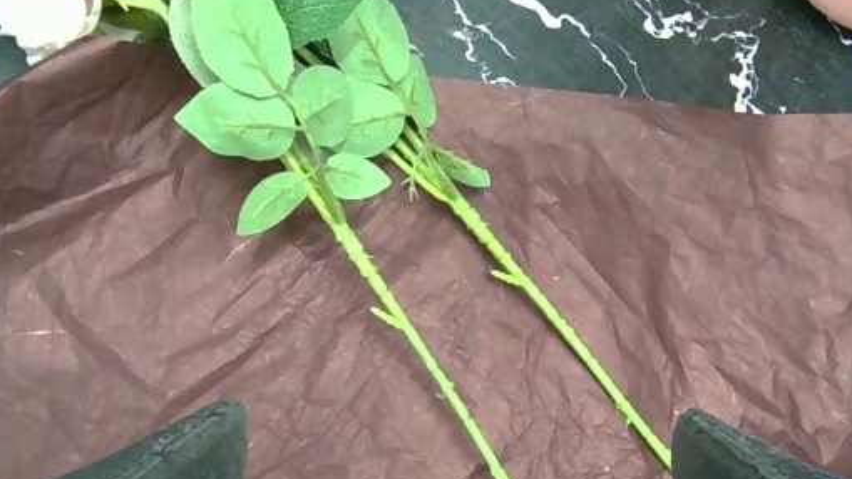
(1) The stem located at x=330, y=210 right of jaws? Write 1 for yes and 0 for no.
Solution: 0
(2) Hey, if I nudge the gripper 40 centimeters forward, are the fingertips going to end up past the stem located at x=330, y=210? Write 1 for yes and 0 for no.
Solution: 1
